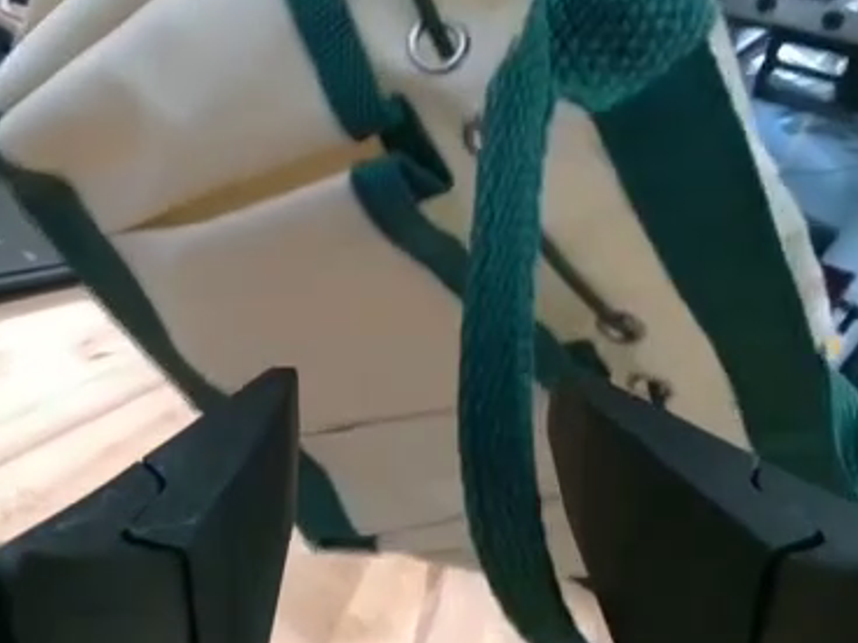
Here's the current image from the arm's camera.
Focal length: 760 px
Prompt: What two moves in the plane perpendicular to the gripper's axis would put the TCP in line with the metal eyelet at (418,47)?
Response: Left: 0.001 meters, up: 0.048 meters

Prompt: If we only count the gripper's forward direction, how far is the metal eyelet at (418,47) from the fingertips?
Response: 0.034 meters

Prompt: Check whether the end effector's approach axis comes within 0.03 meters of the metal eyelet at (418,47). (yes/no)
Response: No

